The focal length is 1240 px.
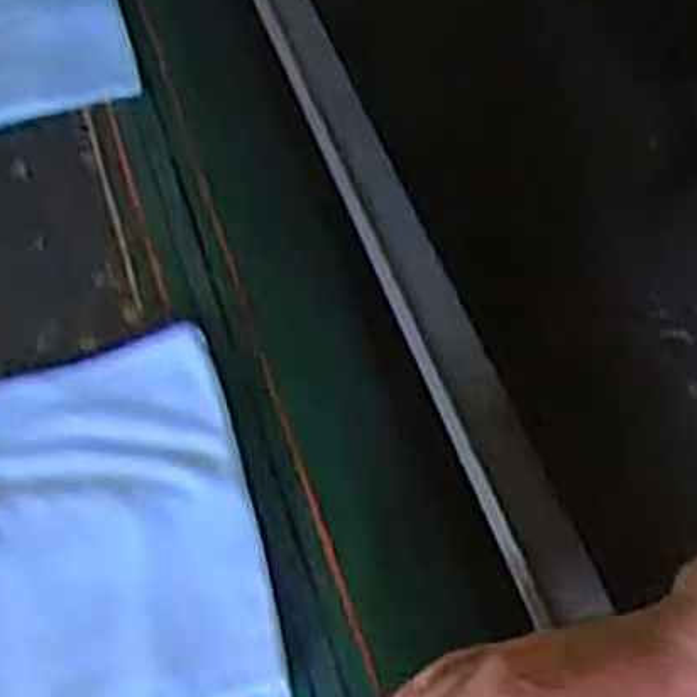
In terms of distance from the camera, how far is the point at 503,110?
5.414ft

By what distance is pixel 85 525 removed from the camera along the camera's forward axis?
0.662 m

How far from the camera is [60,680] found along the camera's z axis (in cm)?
59.8

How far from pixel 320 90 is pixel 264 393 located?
236 millimetres

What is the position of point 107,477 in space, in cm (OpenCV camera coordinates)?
(-13.0, 7.1, 67.8)

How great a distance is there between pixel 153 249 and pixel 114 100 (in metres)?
0.134

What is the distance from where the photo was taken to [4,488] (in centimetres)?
67.8

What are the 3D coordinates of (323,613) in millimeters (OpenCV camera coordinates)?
(-12, 136, 630)

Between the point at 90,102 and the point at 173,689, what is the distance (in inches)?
17.77

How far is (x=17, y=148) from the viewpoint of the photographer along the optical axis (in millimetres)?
870

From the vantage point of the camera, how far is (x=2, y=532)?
659 millimetres

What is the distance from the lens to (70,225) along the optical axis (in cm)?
81.5

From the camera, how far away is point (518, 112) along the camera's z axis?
1.652m

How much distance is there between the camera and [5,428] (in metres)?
0.699

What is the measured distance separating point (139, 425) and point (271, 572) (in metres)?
0.121

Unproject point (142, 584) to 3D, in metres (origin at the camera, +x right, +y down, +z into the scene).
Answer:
(-0.104, 0.121, 0.635)
